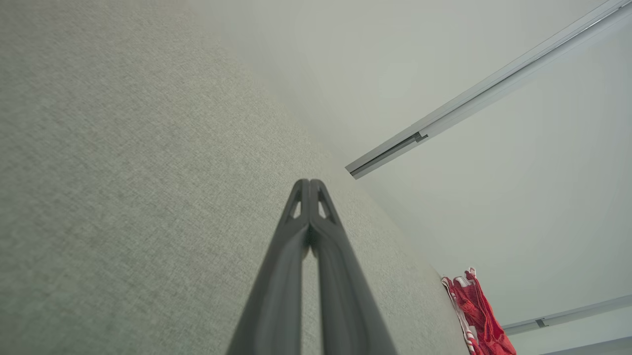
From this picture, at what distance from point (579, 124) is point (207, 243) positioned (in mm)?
913

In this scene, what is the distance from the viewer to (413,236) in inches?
35.70

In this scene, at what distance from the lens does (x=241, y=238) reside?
19.4 cm

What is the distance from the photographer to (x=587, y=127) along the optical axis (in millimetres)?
612

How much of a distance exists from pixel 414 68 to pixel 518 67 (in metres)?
0.249

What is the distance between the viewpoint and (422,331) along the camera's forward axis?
13.24 inches

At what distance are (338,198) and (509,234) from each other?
82.3 centimetres

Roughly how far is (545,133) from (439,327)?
2.001ft

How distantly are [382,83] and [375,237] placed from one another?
441 mm

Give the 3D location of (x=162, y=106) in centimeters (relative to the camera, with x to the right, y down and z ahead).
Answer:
(-13.0, -5.5, 20.3)

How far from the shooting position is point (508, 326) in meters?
1.082

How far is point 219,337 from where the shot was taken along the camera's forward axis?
150 millimetres

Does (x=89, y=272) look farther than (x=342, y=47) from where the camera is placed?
No

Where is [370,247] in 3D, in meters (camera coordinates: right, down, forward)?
(0.078, 0.109, 0.343)

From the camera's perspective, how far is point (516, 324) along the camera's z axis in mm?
1068

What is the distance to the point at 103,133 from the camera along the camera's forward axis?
0.514ft

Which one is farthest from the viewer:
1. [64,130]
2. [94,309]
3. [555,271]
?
[555,271]

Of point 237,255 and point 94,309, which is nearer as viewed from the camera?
point 94,309

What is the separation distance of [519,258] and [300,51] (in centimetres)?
104.7

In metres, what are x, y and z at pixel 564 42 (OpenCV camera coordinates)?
(0.581, -0.303, 0.531)

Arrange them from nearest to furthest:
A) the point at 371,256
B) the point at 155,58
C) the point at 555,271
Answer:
the point at 155,58 < the point at 371,256 < the point at 555,271

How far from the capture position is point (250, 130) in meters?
0.279

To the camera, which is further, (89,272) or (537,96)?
(537,96)
